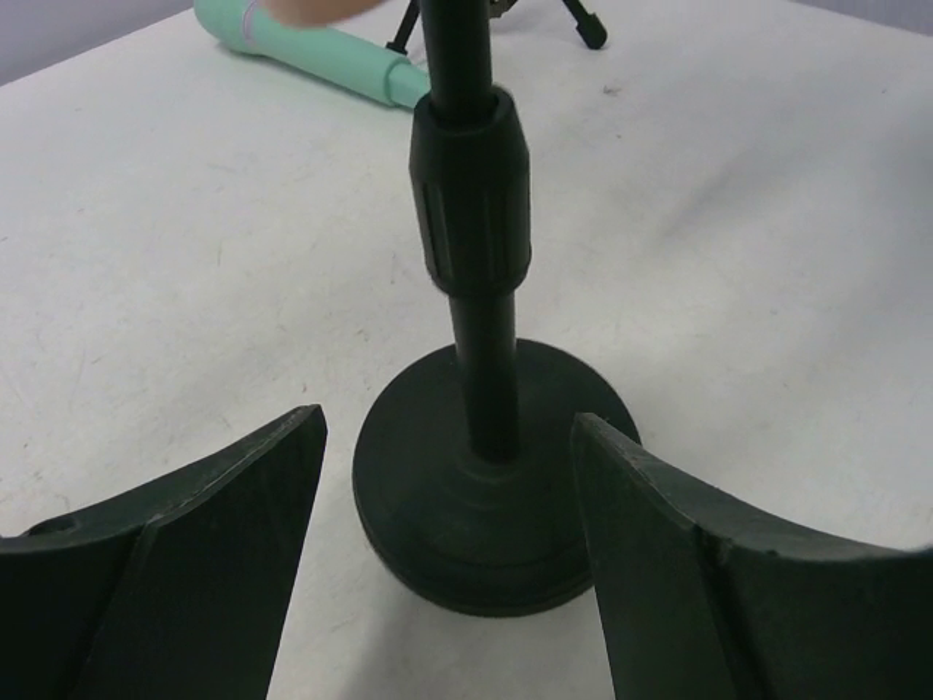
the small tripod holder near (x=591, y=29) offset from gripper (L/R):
8.9cm to the right
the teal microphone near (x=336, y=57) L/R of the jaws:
Left
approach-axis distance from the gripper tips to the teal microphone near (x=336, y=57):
31.5cm
